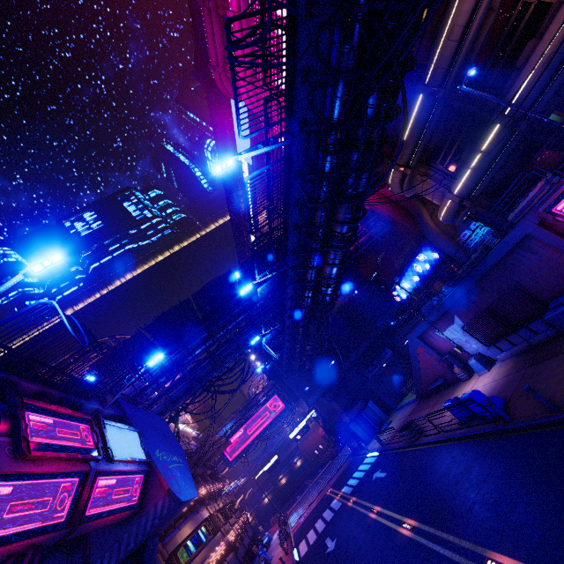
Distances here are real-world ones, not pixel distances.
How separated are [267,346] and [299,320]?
11.1 ft

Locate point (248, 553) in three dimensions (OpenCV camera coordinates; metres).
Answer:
(-3.75, 30.83, 31.98)

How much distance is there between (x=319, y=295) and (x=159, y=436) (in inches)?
536

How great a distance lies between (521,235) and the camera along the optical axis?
12664mm

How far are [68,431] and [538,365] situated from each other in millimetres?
18964

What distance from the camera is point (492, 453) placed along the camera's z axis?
1127 centimetres

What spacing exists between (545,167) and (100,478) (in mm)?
25495

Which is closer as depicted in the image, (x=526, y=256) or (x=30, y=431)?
(x=30, y=431)

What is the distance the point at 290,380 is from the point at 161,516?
2325 cm

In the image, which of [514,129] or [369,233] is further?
[369,233]

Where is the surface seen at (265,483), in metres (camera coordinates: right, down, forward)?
(-3.73, 46.10, 64.56)

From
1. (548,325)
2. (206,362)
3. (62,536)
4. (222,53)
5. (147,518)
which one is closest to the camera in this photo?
(62,536)

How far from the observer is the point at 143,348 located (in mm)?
23469

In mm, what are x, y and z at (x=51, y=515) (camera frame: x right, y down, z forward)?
(-6308, 6404, 7719)

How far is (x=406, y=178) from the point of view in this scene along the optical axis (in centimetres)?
2131

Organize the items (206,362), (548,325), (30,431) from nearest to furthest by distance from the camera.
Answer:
(30,431) < (548,325) < (206,362)

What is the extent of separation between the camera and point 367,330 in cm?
3997

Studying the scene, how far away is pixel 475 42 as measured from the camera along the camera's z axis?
584 inches

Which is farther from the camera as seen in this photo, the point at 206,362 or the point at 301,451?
the point at 301,451

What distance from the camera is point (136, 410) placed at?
1658 centimetres

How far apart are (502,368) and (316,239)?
13.1m

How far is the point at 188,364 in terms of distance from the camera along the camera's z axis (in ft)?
81.2

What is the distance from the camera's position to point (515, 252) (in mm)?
13539
